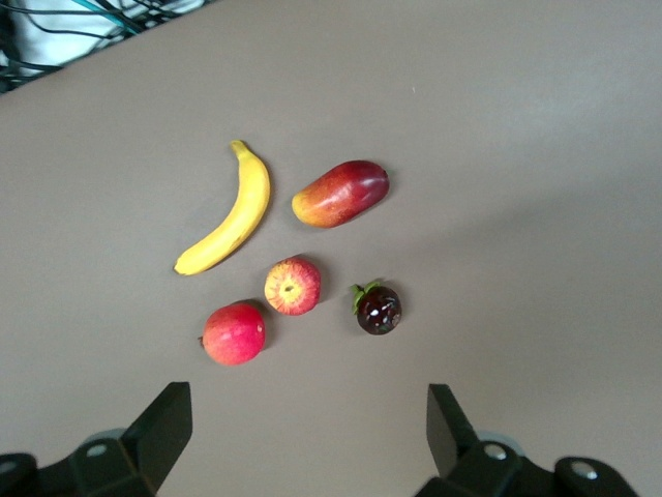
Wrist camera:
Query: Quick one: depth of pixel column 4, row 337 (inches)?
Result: 22.9 in
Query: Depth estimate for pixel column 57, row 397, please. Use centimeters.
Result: 59.1 cm
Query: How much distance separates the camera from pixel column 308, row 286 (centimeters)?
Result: 48.1 cm
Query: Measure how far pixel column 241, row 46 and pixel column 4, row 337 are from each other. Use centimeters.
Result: 53.7 cm
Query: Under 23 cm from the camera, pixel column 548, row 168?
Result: no
